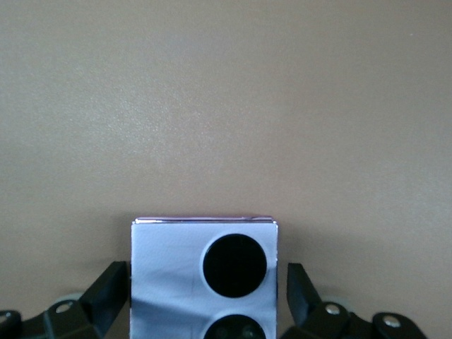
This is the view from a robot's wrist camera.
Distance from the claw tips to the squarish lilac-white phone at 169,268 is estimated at 37 millimeters.
